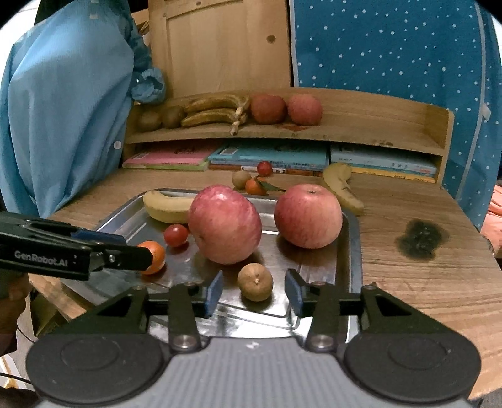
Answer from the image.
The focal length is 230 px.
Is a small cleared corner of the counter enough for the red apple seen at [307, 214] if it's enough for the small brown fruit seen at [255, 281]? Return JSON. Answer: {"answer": "no"}
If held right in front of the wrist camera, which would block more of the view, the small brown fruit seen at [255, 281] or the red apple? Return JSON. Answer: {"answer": "the red apple"}
